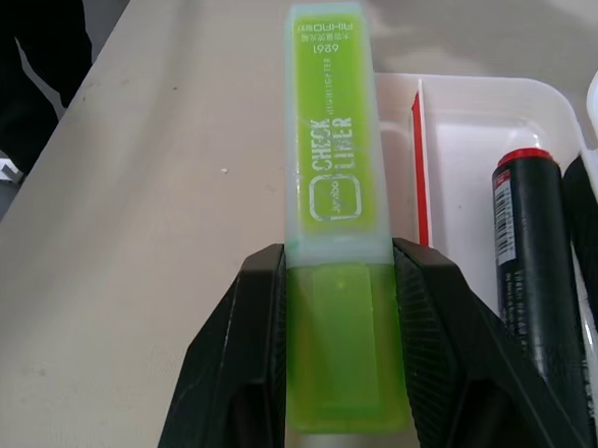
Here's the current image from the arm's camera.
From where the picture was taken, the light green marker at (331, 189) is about 9.3 cm away.
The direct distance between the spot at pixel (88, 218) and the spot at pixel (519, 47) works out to 20.0 cm.
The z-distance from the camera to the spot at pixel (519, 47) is 18.4 cm.
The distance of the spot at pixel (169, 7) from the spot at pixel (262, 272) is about 19.6 cm.
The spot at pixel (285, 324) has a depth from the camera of 8.5 cm.
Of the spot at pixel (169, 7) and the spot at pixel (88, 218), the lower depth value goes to the spot at pixel (88, 218).
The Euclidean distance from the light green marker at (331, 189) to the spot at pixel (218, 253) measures 5.7 cm.
